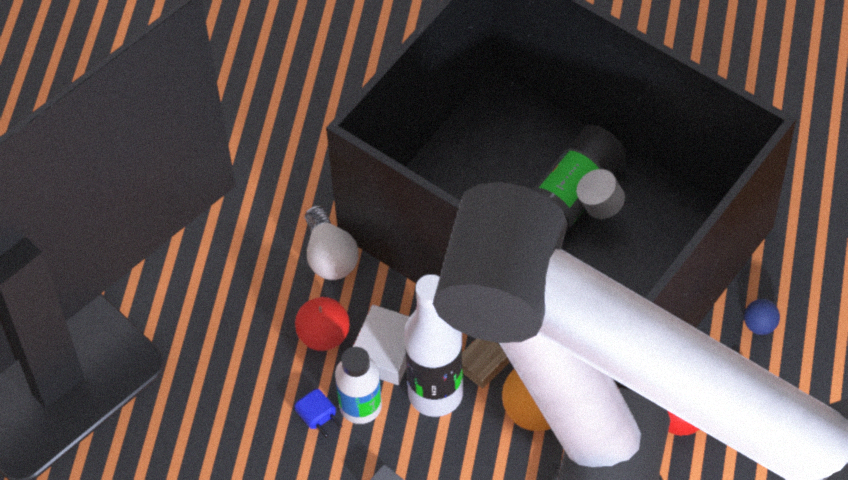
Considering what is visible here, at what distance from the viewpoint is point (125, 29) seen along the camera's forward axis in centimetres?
270.1

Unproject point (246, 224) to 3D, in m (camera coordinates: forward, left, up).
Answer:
(2.552, 0.205, 0.018)

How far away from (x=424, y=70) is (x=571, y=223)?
0.788ft

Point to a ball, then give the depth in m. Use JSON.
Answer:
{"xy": [762, 316], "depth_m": 2.429}

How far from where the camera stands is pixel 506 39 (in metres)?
2.582

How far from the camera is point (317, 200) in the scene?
2566mm

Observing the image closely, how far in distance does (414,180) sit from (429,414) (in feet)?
0.894

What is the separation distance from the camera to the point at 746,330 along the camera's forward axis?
2463 mm

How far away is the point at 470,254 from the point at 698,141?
2.099ft

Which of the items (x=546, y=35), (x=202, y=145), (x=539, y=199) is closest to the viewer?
(x=539, y=199)

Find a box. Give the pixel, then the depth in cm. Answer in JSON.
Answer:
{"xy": [385, 342], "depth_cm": 243.2}

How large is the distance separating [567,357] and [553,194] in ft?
1.595

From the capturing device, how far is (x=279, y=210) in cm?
256.1

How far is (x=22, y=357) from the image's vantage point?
233.9 centimetres

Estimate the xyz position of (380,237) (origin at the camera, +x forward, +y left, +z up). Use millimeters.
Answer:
(2473, 49, 3)

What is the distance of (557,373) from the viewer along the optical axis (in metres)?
2.038

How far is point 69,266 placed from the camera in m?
2.322

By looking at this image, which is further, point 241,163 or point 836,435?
point 241,163

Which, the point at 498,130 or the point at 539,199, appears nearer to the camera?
the point at 539,199
